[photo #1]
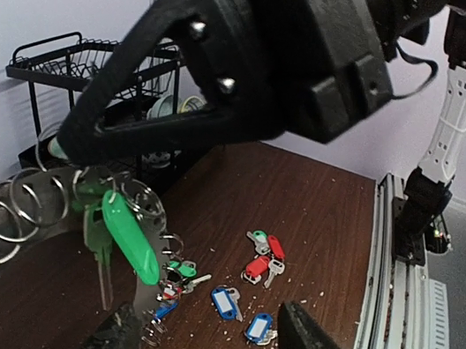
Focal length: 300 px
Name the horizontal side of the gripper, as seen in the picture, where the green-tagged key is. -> Left
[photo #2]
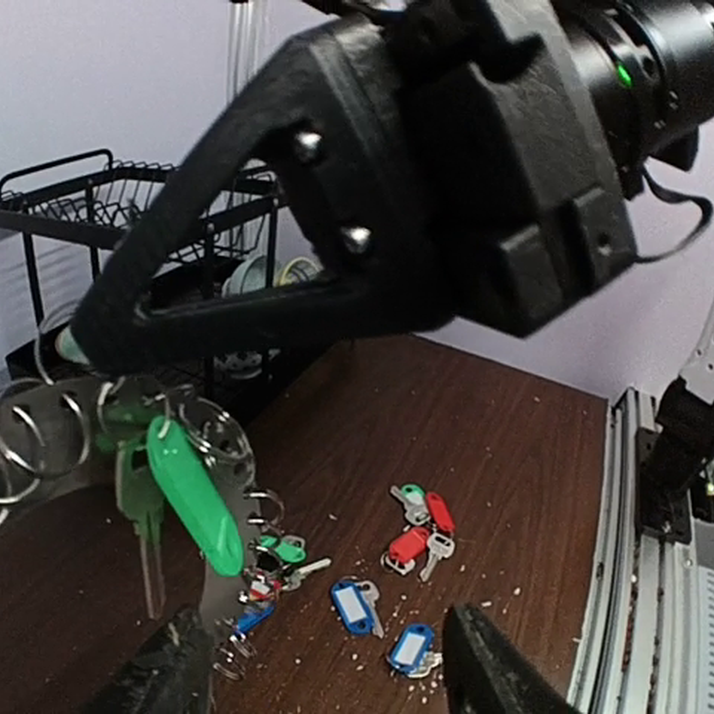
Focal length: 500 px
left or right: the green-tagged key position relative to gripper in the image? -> Left
